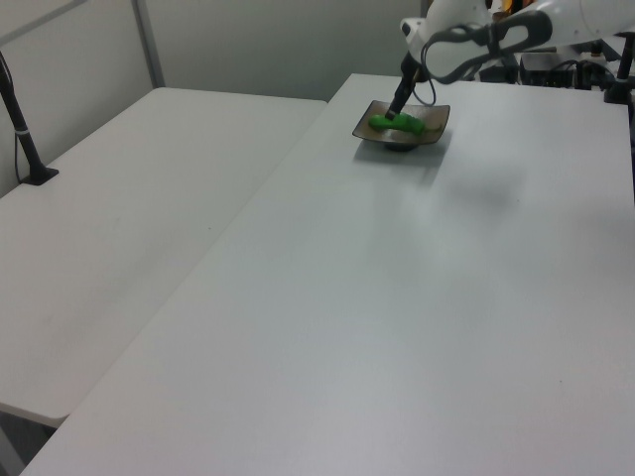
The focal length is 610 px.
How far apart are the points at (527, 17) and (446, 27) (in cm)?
22.0
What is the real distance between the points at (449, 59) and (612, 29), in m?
0.281
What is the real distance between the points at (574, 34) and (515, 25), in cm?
9.9
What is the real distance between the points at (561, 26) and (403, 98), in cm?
41.0
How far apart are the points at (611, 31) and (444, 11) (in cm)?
33.5
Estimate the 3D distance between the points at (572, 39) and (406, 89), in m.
0.404
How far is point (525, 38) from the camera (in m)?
1.051
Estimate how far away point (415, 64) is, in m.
1.332
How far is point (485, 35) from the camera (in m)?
1.093
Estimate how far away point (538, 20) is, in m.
1.029
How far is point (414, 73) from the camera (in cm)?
134.9
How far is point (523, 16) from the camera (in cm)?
104.2
